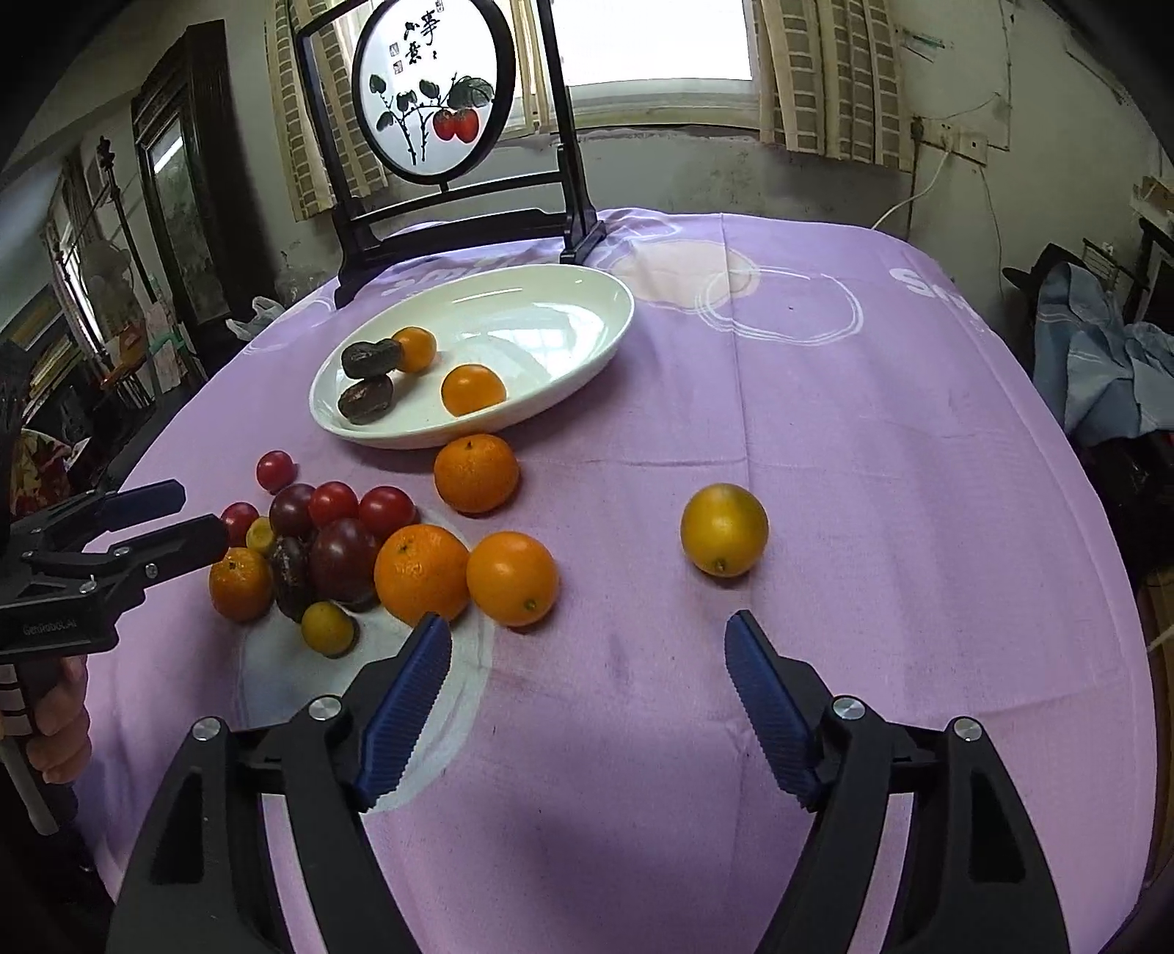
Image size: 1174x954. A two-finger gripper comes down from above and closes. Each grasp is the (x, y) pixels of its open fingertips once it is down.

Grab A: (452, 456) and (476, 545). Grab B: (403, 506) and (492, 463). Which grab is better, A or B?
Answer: A

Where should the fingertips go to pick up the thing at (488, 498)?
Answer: [[434, 509], [528, 463]]

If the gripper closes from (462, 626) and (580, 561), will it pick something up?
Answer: Yes

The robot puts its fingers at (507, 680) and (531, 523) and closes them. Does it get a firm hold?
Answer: Yes

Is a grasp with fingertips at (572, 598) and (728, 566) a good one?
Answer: No

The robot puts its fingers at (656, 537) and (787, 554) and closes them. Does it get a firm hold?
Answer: Yes

